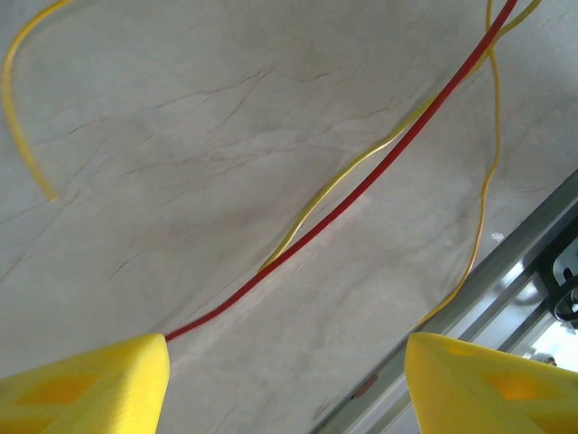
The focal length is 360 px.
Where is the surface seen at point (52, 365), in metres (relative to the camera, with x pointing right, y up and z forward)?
(-0.048, -0.031, 0.073)

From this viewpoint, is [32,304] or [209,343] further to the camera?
[209,343]

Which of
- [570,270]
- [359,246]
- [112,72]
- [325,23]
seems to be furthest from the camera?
[570,270]

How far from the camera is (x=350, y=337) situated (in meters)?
0.194

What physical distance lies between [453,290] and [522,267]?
0.184 ft

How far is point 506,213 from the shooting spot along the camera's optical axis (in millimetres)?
215

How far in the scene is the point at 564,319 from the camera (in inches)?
9.06

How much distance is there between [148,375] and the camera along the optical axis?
8.2 cm

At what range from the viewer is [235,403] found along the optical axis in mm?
179

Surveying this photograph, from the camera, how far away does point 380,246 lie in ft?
0.629

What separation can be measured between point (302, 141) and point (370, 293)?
0.090 meters

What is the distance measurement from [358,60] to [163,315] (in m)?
0.154

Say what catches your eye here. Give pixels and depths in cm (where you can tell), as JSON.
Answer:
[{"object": "yellow cable", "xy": [316, 202]}, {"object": "worktop", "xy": [181, 136], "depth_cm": 15.5}, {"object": "red cable", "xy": [227, 306]}]

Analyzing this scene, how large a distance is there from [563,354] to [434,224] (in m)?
0.147

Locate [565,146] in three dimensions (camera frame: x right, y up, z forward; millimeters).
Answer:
(178, 46, 222)

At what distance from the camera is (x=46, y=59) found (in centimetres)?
13.7

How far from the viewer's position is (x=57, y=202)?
0.474 feet

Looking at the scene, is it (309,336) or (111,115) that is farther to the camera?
(309,336)
